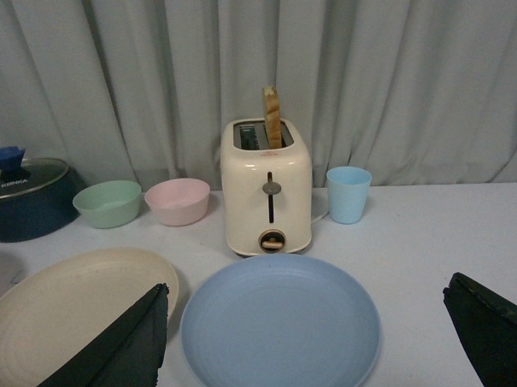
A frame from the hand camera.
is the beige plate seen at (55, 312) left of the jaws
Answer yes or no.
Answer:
Yes.
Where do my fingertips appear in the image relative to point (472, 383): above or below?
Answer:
In the image, the fingertips are above point (472, 383).
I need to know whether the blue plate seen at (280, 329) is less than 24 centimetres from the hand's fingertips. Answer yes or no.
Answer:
No.
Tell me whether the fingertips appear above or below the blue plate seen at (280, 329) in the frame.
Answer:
In the frame, the fingertips are above the blue plate seen at (280, 329).
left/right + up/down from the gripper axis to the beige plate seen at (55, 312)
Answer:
Go 27.8 centimetres to the left and 26.1 centimetres down.
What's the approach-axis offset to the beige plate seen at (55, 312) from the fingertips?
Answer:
About 23.1 centimetres, forward only.
